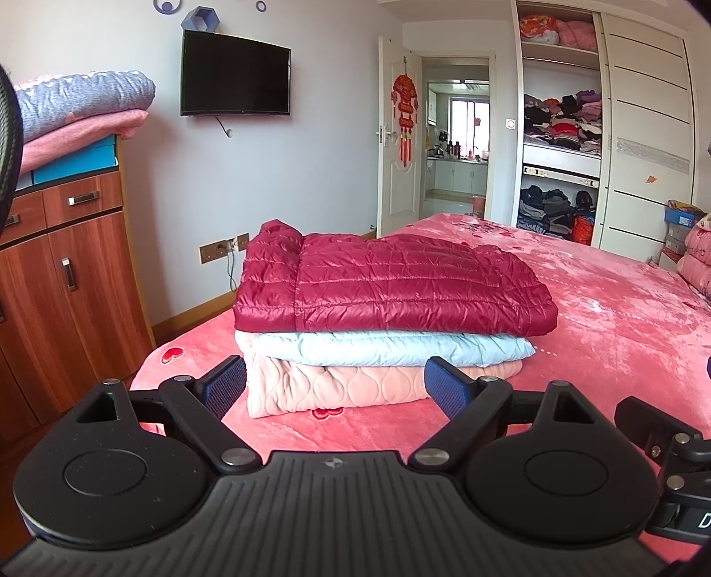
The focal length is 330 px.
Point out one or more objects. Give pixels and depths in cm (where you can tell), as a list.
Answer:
- stacked jackets (390, 284): 40.0 cm
- bed (621, 329)

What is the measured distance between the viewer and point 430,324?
1.225 feet

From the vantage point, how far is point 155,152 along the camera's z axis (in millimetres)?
1137

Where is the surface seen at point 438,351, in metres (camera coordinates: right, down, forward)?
(0.125, 0.086, 0.393)

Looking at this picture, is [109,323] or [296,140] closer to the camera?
[109,323]

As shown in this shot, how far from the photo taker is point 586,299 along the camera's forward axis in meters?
0.817

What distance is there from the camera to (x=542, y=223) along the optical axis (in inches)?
83.98

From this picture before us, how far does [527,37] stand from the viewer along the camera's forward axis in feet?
5.280

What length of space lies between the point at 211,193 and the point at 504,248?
1341mm

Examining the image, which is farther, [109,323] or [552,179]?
[552,179]

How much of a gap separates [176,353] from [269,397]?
21.5 centimetres

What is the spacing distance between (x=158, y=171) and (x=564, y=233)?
259.5cm

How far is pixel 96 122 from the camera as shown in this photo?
2.180 feet

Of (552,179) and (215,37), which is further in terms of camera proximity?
(552,179)

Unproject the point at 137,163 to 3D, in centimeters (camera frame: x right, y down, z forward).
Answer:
(-80.0, -47.1, 108.0)

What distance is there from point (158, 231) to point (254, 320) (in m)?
1.142

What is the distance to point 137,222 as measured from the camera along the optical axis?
115.8 cm

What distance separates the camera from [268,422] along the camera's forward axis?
0.373m
